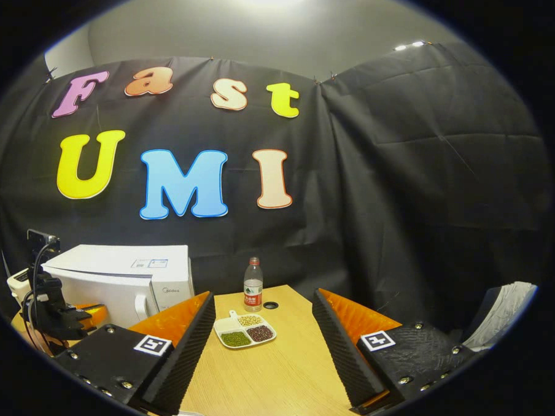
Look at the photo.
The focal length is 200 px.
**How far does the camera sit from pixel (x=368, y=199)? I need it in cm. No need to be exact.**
Estimated at 84 centimetres.

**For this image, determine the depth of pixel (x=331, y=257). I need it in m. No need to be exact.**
0.93 metres from the camera.

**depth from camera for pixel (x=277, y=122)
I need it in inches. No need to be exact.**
I'd estimate 35 inches.

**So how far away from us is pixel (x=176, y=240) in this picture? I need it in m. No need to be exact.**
The camera is 0.66 metres from pixel (x=176, y=240).

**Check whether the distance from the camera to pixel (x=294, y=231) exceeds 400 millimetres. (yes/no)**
Yes

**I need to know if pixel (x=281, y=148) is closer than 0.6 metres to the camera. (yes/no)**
No

